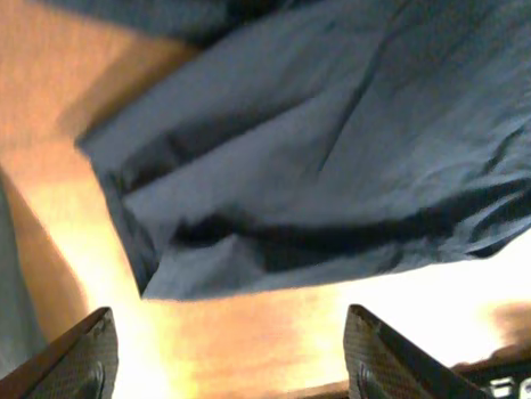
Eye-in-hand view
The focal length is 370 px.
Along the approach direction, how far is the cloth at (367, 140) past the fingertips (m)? 0.256 metres.
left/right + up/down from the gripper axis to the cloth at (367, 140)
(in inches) Right: 4.9 inches, down: 1.3 inches.
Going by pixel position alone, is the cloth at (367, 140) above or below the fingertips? Above.
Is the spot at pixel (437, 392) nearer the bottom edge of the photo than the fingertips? Yes.
